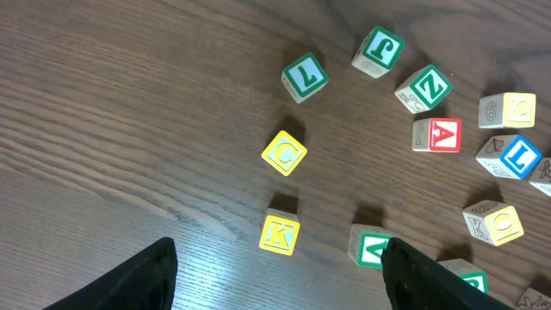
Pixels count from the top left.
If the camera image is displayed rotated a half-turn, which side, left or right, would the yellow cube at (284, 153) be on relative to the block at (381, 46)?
Right.
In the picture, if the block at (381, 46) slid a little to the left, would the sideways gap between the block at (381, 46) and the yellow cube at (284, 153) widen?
No.
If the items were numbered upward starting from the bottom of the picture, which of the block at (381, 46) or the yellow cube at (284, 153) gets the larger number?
The block.
